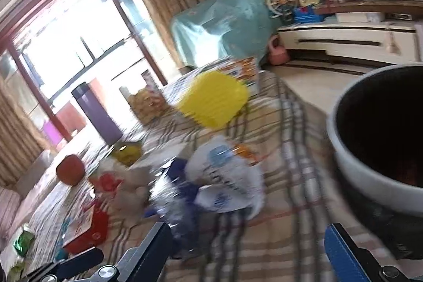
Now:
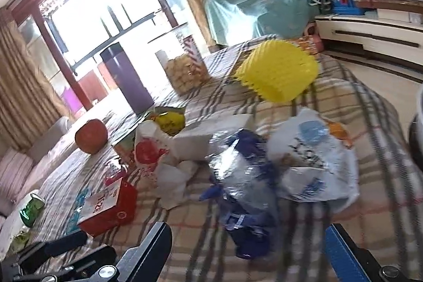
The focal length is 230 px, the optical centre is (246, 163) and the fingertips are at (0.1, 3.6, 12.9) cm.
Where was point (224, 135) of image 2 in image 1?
[160, 164]
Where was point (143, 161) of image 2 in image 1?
[107, 190]
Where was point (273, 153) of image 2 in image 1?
[190, 176]
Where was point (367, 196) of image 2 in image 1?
[272, 203]
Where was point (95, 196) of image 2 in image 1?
[75, 222]
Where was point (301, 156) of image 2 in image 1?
[208, 176]
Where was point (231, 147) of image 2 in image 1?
[164, 174]
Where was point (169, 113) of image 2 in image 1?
[127, 147]
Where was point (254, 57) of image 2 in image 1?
[191, 90]
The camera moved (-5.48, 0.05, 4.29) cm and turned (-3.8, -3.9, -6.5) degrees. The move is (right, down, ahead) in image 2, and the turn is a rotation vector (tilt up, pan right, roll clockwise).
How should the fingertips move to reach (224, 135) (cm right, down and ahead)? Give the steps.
In image 1: (160, 164)
Lens distortion: too large to triangulate
Depth ~ 20.2 cm
Right of the camera = (x - centre x) * depth / focal length = (224 - 246) * 20.2 / 230 = -1.9 cm
Down from the camera = (y - centre y) * depth / focal length = (135 - 163) * 20.2 / 230 = -2.5 cm
Offset = (right, down, depth) - fingertips = (-1.9, -2.5, 20.2) - (0.1, 3.6, 12.9) = (-2.0, -6.1, 7.3) cm
Would closing now pinch that exact spot? no
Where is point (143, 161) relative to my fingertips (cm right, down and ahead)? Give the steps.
In image 1: (107, 190)
Lens distortion: too large to triangulate
Depth ~ 22.1 cm
Right of the camera ~ -10.7 cm
Down from the camera ~ -0.2 cm
Offset = (right, down, depth) - fingertips = (-10.7, -0.2, 22.1) - (0.1, 3.6, 12.9) = (-10.8, -3.8, 9.2) cm
Would closing now pinch that exact spot? no
